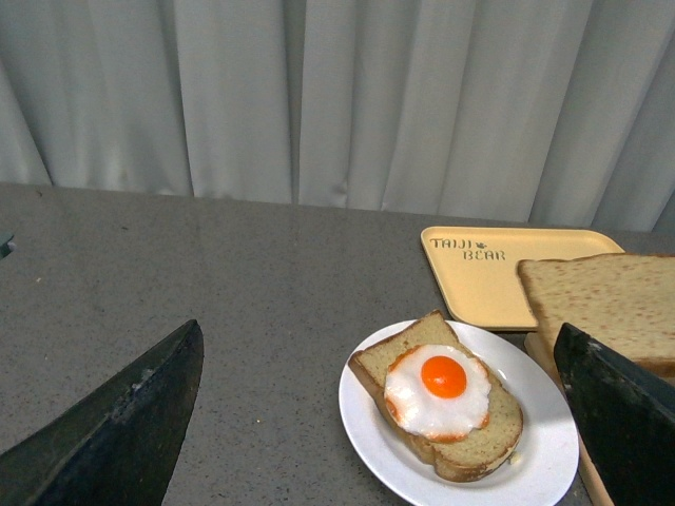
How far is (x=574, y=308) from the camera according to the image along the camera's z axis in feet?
1.019

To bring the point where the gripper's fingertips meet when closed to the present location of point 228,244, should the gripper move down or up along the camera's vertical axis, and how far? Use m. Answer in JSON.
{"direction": "up", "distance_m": 0.041}

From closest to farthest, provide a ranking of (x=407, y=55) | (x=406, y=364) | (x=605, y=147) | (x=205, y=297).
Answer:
(x=406, y=364) → (x=205, y=297) → (x=407, y=55) → (x=605, y=147)

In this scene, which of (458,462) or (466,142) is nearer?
(458,462)

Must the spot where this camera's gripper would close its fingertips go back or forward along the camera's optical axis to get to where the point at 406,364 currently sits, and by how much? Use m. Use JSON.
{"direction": "forward", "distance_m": 0.253}

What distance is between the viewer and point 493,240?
67.8cm

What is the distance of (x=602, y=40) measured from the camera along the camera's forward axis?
585mm

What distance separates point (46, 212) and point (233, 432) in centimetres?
54.1

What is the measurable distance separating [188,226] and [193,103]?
0.190 m

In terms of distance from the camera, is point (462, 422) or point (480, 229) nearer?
point (462, 422)

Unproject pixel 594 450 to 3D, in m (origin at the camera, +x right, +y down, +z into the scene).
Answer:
(0.053, 0.039, 0.086)

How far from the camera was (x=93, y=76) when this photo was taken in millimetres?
653

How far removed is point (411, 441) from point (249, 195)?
0.531m

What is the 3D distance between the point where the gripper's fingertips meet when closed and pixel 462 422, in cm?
26.5

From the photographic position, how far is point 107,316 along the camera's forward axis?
47.9 cm

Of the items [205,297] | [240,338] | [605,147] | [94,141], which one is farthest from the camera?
[94,141]

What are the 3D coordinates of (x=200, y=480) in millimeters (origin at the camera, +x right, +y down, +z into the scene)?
(-107, 173, 327)

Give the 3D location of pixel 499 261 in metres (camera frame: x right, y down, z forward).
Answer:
(0.241, 0.004, 0.623)

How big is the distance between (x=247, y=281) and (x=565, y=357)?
48.4cm

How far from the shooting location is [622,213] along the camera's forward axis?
739 mm

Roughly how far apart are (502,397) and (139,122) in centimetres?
64.9

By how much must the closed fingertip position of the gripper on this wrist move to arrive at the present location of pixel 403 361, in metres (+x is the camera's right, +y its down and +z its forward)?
(0.046, 0.068, 0.256)

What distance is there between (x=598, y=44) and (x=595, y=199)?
24.2 centimetres

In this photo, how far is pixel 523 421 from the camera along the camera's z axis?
1.198 ft

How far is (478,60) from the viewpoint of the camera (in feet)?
1.948

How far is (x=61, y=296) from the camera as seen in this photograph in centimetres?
50.3

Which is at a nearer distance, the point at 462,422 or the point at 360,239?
the point at 462,422
